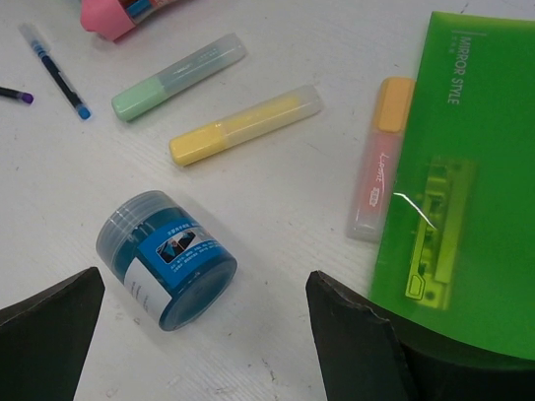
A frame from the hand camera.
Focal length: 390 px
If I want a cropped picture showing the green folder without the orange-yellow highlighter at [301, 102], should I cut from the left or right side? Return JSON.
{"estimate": "left"}
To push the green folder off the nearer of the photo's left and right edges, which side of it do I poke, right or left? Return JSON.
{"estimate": "left"}
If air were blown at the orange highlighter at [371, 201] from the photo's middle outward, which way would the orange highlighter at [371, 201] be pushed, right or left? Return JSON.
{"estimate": "right"}
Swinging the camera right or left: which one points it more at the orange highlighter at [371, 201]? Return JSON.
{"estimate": "right"}
